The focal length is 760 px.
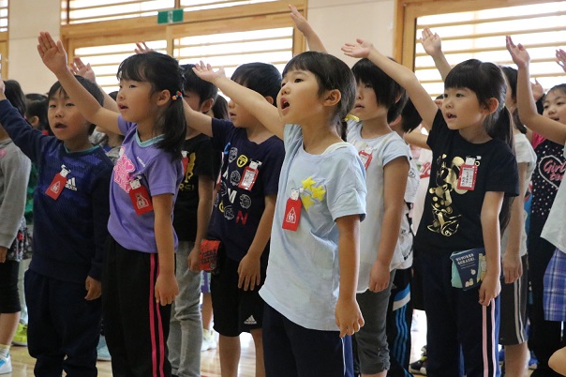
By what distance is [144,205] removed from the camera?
7.59 feet

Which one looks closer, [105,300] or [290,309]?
[290,309]

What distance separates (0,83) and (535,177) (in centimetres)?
229

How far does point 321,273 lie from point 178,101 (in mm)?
834

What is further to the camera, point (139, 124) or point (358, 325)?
point (139, 124)

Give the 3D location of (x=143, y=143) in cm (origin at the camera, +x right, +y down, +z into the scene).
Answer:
(-43, -14, 236)

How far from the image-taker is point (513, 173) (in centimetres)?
223

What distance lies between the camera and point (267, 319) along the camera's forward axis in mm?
1966

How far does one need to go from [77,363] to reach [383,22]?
360cm

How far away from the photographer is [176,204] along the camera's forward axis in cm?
304

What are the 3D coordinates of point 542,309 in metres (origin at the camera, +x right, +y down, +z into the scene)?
(1.13, 0.53, 3.31)

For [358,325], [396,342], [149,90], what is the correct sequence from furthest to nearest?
[396,342] > [149,90] > [358,325]

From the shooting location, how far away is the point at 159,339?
2311mm

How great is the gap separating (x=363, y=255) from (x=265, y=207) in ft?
1.21

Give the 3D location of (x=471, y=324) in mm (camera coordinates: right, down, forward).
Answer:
(554, 397, 2231)

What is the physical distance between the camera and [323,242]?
6.24 feet

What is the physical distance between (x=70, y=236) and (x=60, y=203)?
0.39ft

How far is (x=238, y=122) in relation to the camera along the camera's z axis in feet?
8.86

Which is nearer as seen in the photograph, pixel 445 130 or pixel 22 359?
pixel 445 130

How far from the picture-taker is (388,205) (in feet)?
8.27

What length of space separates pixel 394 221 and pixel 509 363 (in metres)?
0.91

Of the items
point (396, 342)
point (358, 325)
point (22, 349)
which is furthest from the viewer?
point (22, 349)

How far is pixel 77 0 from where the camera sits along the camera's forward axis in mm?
7293
